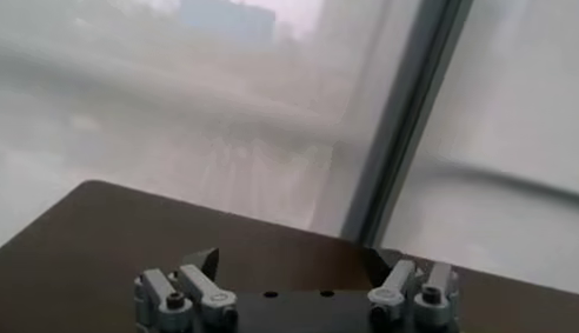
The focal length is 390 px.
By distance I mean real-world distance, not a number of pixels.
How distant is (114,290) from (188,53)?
0.471 m

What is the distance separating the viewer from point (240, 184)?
827mm

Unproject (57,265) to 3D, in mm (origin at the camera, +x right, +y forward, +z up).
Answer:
(-264, 429, -112)

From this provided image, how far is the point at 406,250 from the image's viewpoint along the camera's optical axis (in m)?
0.927

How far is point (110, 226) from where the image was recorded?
0.524 meters

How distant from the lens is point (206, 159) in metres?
0.803

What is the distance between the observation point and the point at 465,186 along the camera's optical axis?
2.885ft

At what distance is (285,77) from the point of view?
2.507 ft

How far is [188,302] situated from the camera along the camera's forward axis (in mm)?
156

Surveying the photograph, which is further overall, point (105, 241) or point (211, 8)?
point (211, 8)

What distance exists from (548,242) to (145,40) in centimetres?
100.2

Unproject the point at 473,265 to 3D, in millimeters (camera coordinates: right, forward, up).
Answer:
(445, 948, -239)

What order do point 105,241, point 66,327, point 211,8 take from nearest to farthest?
point 66,327
point 105,241
point 211,8

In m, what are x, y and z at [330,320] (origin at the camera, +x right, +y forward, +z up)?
(0.016, 0.156, -0.062)

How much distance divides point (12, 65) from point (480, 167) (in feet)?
3.220

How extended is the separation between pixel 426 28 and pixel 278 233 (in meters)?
0.491

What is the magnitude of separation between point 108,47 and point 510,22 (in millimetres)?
780

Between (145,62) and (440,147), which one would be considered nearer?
(145,62)

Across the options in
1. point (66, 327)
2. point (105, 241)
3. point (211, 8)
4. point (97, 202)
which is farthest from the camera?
point (211, 8)

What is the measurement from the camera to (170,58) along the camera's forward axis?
73.2 cm

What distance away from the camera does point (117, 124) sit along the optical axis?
0.763 metres

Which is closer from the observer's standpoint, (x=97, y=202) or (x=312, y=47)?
(x=97, y=202)

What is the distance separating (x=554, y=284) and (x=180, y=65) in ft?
3.324
